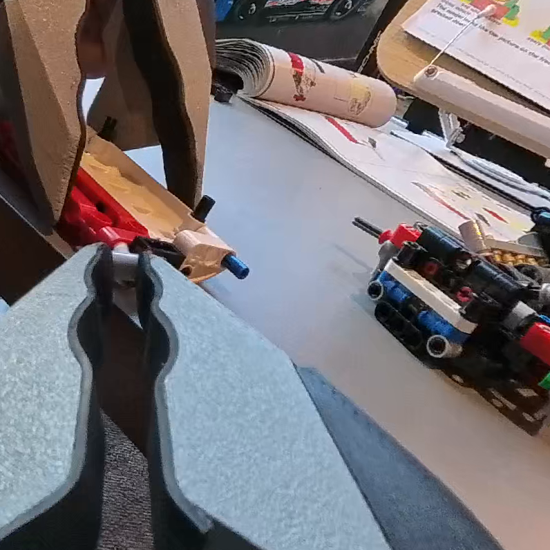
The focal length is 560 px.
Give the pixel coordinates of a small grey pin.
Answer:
(124, 260)

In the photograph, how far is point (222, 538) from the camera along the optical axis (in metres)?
0.066

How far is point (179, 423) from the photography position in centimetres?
8.1

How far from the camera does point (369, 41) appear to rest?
0.752m

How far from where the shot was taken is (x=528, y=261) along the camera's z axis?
0.848 ft

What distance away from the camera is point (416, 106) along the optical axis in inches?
37.15

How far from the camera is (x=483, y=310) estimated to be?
200 mm
